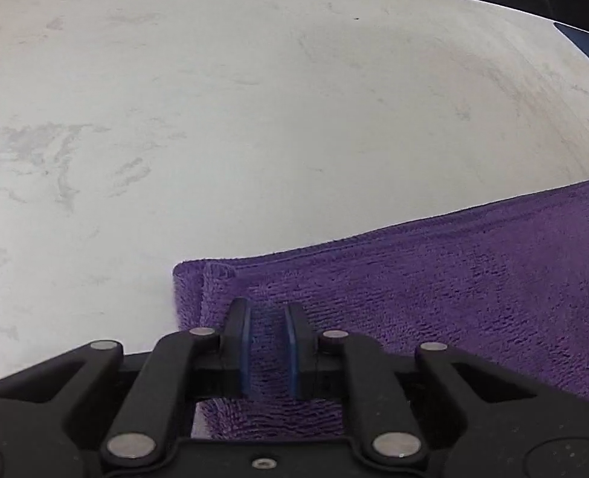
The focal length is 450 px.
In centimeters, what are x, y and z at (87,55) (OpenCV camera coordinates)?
(-14.3, -12.7, 27.0)

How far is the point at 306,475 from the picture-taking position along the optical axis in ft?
0.187

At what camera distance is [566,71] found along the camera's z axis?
0.403 m

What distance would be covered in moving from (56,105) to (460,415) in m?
0.262

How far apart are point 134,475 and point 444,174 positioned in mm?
239

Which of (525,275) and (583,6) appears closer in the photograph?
(525,275)

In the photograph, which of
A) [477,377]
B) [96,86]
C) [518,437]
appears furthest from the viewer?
[96,86]

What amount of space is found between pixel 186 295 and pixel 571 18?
0.816 meters

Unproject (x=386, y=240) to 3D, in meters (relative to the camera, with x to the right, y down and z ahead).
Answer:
(0.043, 0.001, 0.208)

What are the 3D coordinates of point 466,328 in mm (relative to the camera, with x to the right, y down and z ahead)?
(74, 39, 182)

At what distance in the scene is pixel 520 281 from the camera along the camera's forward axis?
202 mm

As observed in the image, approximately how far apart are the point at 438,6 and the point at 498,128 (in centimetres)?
22.0

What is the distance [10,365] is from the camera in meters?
0.145

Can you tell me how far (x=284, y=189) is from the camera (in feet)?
0.737

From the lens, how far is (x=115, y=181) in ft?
0.685

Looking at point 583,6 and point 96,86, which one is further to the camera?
point 583,6

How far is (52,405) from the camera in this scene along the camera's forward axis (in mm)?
64

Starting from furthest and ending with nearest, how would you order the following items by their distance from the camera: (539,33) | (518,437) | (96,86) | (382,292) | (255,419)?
(539,33) > (96,86) > (382,292) > (255,419) > (518,437)

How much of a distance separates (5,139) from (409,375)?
23.8 centimetres

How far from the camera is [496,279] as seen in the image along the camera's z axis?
0.201 metres

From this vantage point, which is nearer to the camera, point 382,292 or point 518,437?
point 518,437

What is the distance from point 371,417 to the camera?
70mm

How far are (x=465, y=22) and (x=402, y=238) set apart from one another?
0.335 m
